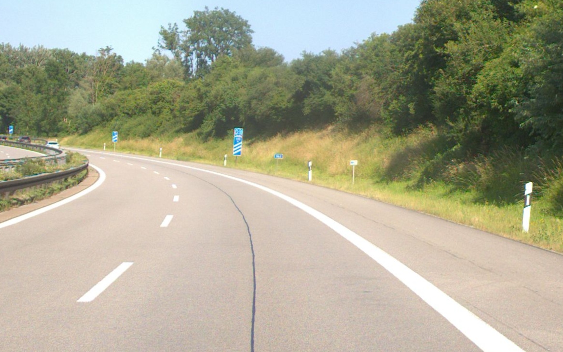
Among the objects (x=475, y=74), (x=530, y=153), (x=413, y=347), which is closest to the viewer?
(x=413, y=347)

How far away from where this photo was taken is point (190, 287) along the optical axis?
1878 cm

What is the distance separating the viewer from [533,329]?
14214 millimetres

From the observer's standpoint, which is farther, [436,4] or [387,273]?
[436,4]

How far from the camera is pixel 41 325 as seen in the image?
48.3 feet

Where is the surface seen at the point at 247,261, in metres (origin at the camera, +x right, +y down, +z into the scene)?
(-0.47, 1.19, 22.97)

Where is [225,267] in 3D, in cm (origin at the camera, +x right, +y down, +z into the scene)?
(-74, 120, 2184)

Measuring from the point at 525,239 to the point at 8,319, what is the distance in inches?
582

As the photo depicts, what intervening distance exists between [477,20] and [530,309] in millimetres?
50074

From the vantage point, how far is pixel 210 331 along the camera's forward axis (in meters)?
14.1

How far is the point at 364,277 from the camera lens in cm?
1982

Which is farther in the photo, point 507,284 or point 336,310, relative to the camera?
point 507,284

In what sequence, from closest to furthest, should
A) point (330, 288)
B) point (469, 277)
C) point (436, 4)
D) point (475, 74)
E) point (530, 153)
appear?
point (330, 288) → point (469, 277) → point (530, 153) → point (475, 74) → point (436, 4)

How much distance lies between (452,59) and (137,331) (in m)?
60.4

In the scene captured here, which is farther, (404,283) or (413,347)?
(404,283)

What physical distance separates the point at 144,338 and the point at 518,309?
410cm

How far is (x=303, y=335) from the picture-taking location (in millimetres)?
13720

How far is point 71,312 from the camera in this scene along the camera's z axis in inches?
625

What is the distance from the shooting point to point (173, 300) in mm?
17170

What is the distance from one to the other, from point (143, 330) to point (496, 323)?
3.13 m

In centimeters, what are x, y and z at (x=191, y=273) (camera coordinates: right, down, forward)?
(-113, 121, 2075)

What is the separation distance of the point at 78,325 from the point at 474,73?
151 ft

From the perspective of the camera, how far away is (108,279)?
64.5ft
